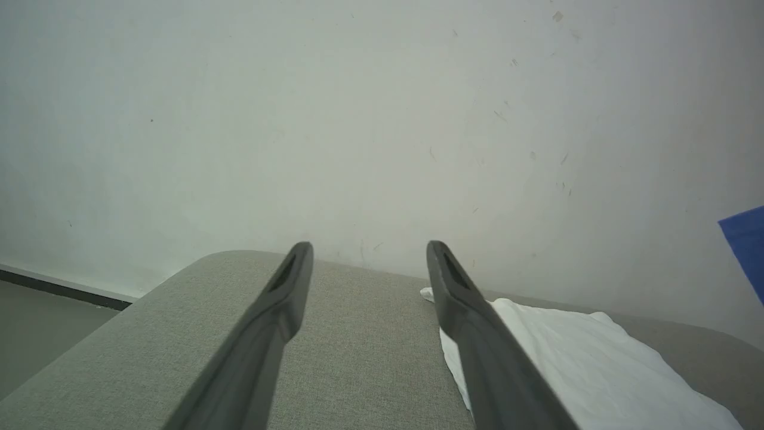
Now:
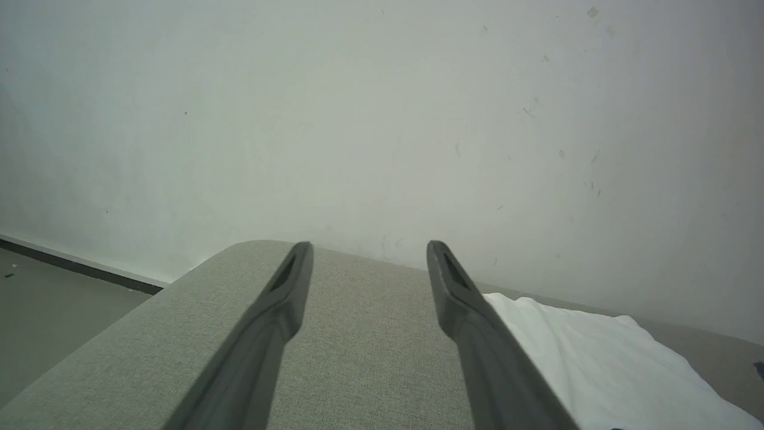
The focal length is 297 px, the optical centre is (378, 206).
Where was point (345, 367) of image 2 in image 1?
[320, 381]
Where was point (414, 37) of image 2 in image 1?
[386, 41]
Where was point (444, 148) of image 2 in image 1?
[419, 152]
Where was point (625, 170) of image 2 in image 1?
[594, 170]
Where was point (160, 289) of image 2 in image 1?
[128, 304]
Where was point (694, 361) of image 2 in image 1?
[666, 354]
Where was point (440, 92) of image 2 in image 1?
[413, 96]
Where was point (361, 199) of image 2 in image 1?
[337, 205]
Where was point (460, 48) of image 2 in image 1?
[431, 52]
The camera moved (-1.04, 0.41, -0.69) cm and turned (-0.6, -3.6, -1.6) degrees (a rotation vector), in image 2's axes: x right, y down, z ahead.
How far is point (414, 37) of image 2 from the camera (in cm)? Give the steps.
In image 1: (386, 41)
Lens distortion: small
With the camera's turn undone = (386, 41) rotated by (0.6, 3.6, 1.6) degrees = (410, 37)
Disparity in x = 410 - 414 = -4 px, too small to triangulate
Depth by eye: about 54.9 cm
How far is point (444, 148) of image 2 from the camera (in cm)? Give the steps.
In image 1: (419, 152)
Lens distortion: small
With the camera's turn undone = (419, 152) rotated by (0.6, 3.6, 1.6) degrees = (440, 150)
Disparity in x = 440 - 444 = -4 px, too small to triangulate
Depth by eye: about 60.4 cm
